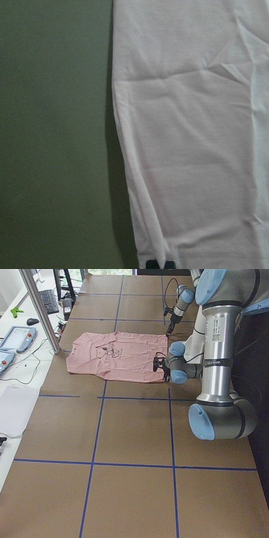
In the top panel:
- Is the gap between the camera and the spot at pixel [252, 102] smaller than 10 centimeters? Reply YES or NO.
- NO.
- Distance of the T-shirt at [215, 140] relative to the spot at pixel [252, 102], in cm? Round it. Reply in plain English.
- Measured in 3D, the distance from the spot at pixel [252, 102] to the T-shirt at [215, 140] is 4 centimeters.
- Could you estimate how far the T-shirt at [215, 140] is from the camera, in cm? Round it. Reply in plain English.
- Relative to the camera, the T-shirt at [215, 140] sits at a depth of 18 centimeters.
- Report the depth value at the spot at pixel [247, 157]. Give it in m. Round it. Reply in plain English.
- Looking through the camera, the spot at pixel [247, 157] is about 0.19 meters away.
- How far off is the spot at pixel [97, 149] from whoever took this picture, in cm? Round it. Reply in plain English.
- The camera sees the spot at pixel [97, 149] at a depth of 17 centimeters.
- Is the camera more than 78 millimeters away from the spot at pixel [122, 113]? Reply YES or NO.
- YES.
